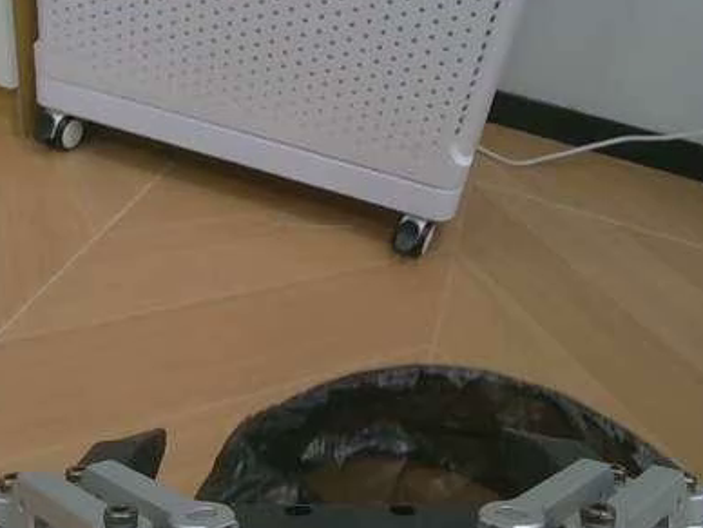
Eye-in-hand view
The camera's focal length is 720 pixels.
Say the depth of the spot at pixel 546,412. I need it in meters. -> 0.34 meters.
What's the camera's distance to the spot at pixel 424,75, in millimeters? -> 766 millimeters.
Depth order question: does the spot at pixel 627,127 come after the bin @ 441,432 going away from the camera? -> Yes.
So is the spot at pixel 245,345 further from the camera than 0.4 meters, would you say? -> Yes.
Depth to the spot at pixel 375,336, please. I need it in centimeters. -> 76 centimeters.
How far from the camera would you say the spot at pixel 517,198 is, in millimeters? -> 1073 millimeters.
